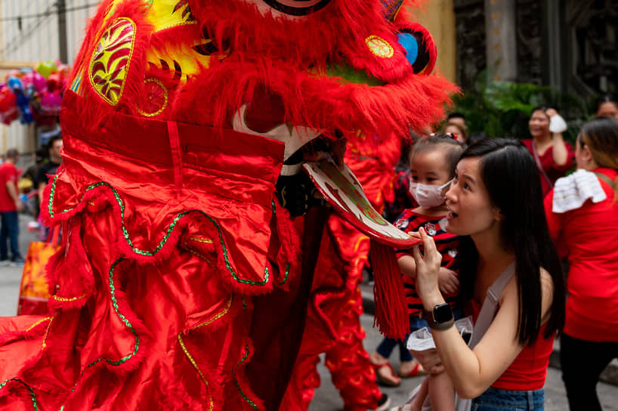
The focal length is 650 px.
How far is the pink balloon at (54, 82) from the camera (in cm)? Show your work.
Opposite edges: (54, 73), (54, 90)
Real size ≈ 22.6 cm
Apparent size = 90 - 73 = 17 px
Distance from the camera = focal length × real size / apparent size = 650 × 22.6 / 17 = 864.1 cm
